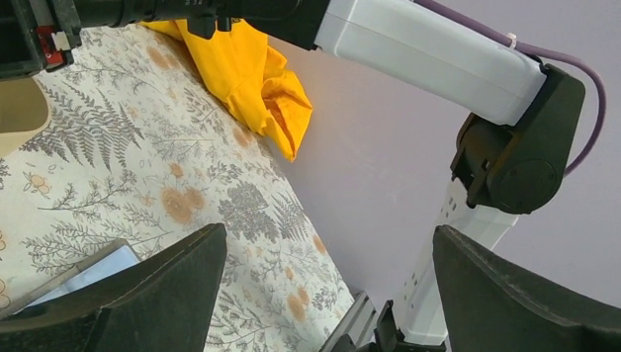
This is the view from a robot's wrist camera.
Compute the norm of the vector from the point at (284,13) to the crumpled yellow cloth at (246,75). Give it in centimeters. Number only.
48.2
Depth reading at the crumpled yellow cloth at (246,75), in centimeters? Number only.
74.6
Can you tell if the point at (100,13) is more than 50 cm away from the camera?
No
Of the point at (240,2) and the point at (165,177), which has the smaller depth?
point at (240,2)
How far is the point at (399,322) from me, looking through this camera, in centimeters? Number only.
47.9
